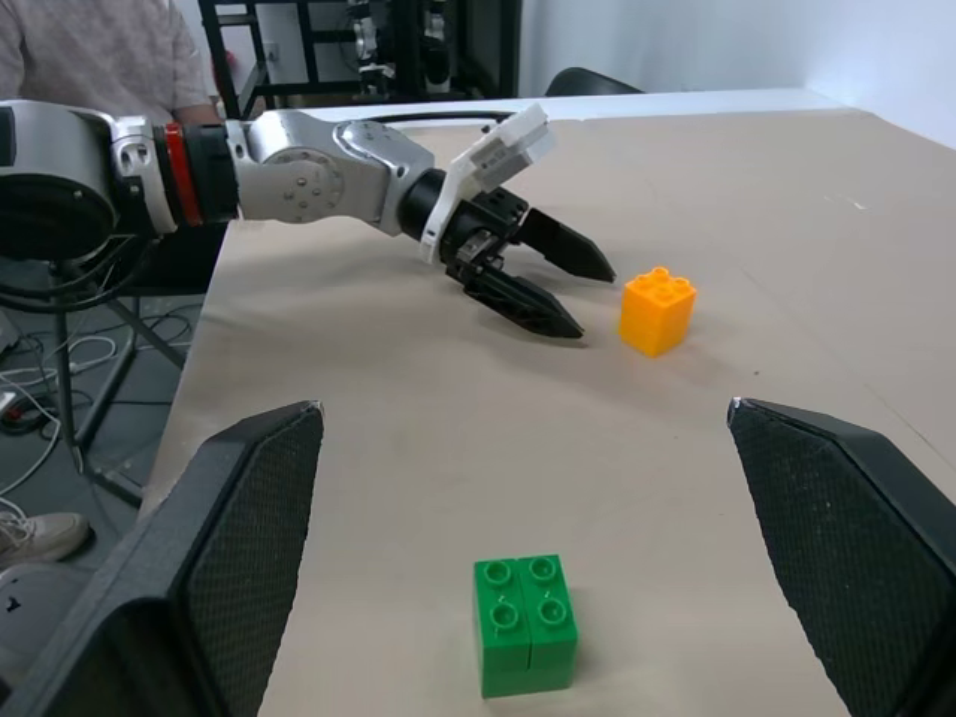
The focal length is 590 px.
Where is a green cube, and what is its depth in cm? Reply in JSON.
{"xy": [525, 622], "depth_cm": 19.3}
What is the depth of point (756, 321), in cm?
38.2
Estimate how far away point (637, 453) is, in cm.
29.7
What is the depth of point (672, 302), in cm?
33.3
